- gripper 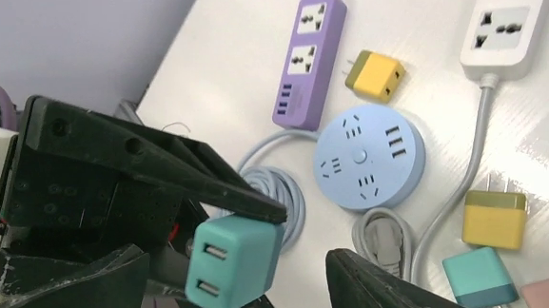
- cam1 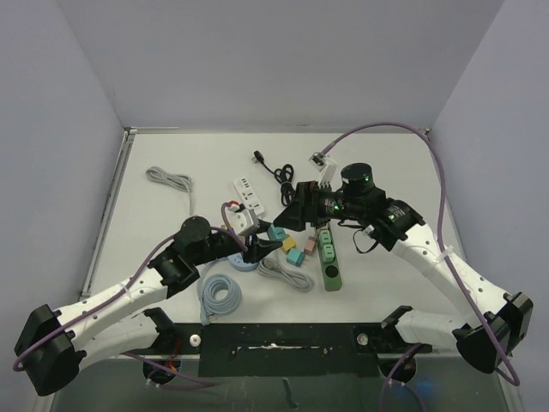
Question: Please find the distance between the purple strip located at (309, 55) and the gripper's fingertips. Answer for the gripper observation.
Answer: Approx. 34.5 cm

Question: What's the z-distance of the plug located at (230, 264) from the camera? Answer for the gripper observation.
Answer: Approx. 16.2 cm

